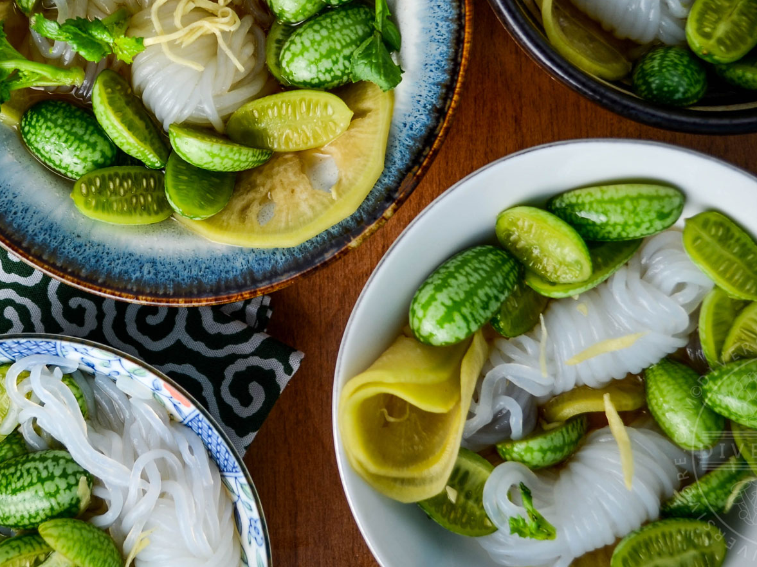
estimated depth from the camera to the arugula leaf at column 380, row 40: 24.0 cm
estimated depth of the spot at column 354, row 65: 24.6 cm
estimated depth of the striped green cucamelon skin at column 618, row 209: 24.2 cm
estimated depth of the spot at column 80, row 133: 25.3 cm
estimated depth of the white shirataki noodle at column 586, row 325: 25.5 cm
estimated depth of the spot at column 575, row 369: 25.6 cm
